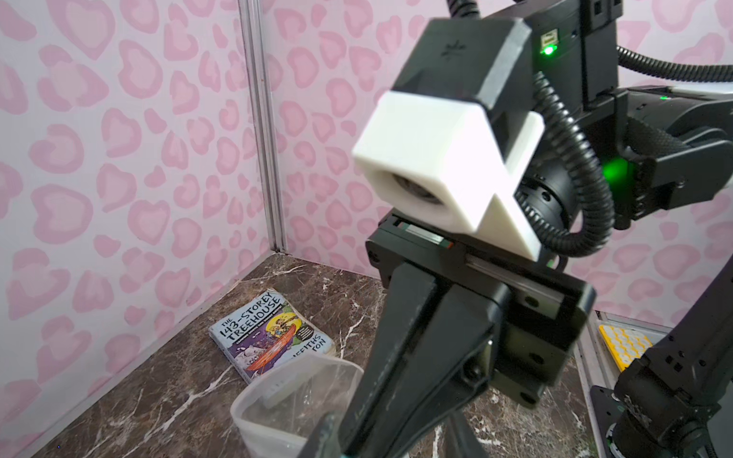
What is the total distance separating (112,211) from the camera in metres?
0.517

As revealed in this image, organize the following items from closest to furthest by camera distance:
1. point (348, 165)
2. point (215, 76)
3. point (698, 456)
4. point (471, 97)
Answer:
1. point (471, 97)
2. point (698, 456)
3. point (215, 76)
4. point (348, 165)

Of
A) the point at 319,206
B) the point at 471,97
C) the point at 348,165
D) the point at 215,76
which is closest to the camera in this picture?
the point at 471,97

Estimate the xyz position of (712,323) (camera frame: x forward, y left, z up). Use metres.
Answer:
(0.304, -0.361, -0.092)

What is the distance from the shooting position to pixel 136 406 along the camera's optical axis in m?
0.479

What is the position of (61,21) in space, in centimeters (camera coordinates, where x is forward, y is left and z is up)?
(43.6, 37.2, 23.8)

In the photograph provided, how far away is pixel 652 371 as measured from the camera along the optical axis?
350 mm

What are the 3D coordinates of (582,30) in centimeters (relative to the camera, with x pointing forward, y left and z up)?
(14.7, -10.1, 8.6)

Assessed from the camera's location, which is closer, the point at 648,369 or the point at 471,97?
the point at 471,97

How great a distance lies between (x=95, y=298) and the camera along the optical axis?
50.8 cm

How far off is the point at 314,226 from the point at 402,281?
73.9 centimetres

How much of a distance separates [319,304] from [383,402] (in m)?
0.565

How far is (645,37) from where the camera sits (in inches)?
19.22

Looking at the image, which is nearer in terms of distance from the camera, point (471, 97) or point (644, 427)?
point (471, 97)

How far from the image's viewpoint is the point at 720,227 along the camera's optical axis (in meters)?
0.533

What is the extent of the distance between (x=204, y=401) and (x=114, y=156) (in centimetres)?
36.6

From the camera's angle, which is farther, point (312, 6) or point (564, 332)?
point (312, 6)

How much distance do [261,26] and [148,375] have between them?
2.119 feet

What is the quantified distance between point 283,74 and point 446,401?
0.733 meters

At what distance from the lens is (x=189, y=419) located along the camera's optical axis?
0.461 meters

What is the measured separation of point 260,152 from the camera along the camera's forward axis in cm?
79.1

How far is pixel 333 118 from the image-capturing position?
28.72 inches

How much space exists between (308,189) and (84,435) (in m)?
0.565
